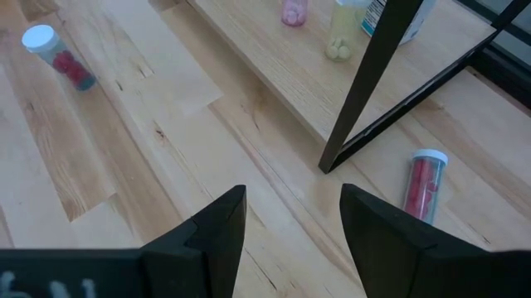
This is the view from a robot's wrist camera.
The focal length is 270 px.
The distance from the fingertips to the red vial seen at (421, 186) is 158 millimetres.
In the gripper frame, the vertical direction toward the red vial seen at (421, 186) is down.
